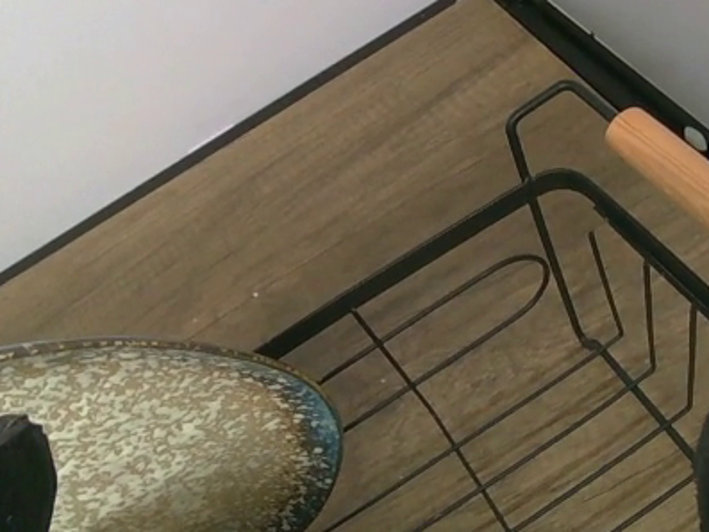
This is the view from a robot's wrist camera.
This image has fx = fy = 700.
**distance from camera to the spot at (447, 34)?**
23.5 inches.

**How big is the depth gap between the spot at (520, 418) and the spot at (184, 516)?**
2.5 inches.

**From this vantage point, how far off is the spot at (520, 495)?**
15.6 inches.

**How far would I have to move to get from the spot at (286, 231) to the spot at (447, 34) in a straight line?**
8.9 inches.

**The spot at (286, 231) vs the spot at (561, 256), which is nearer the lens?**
The spot at (561, 256).

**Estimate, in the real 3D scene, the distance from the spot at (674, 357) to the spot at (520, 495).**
4.6 inches.

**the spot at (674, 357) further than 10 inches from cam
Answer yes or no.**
Yes.

